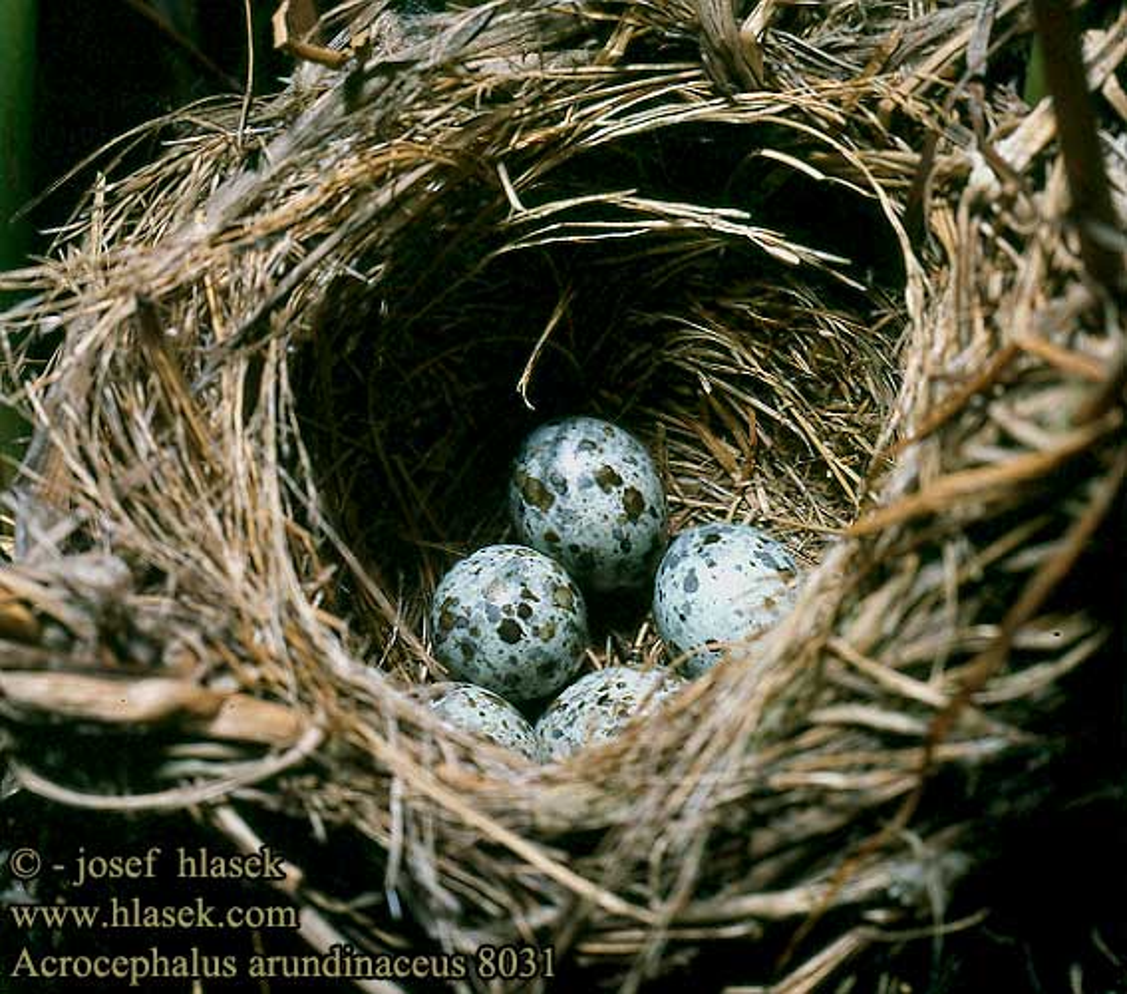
please estimate depth for the speckled egg at pixel 591,501
Round it. Tell me briefly.
Answer:
About 20 centimeters from the camera.
is the nest cup at pixel 595,346 thinner than 15 centimeters across
Return a boolean.
Answer:
true
Please report the distance between the lens and the nest cup at pixel 595,346. Round it. Tell me briefly.
Answer:
Roughly 21 centimeters from the viewpoint.
